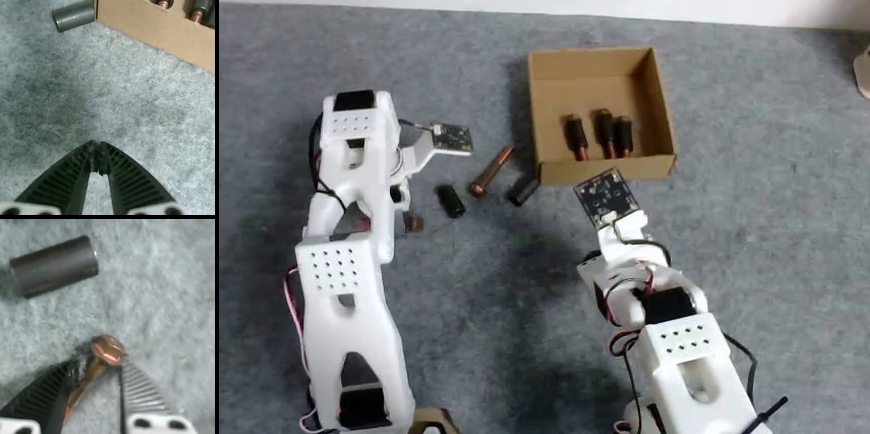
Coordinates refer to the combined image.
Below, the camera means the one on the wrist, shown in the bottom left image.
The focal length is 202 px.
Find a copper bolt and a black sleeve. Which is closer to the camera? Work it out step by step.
Copper bolt: pixel (106, 350), depth: about 10.6 cm
Black sleeve: pixel (55, 266), depth: about 8.6 cm
Depths: 8.6 < 10.6
Closer to the camera: black sleeve
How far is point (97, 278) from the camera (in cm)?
9.3
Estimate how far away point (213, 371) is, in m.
0.137
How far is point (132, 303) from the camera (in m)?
0.103
